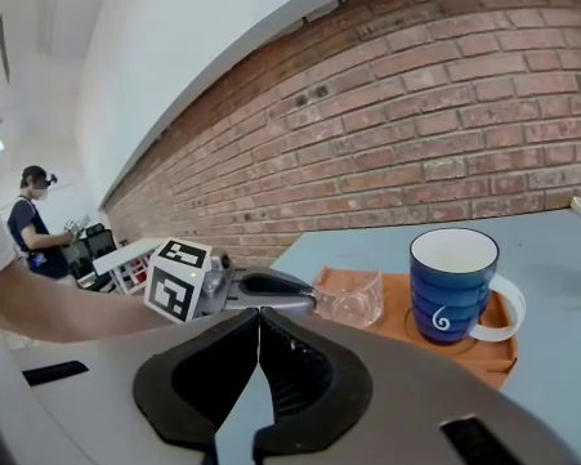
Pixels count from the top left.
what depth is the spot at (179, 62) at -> Depth: 504 mm.
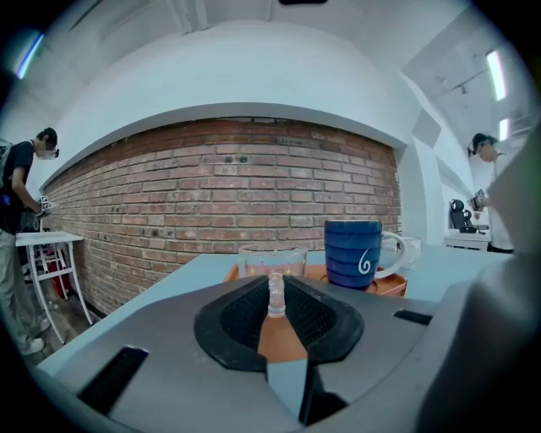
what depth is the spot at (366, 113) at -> Depth: 509 mm.
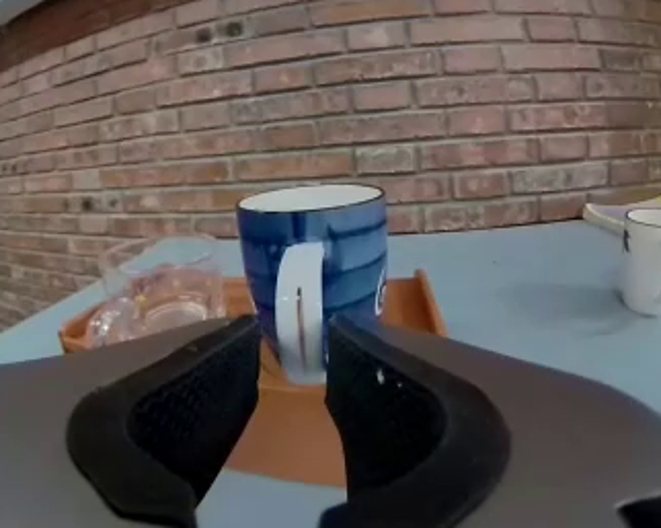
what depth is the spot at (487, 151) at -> Depth: 529 mm.
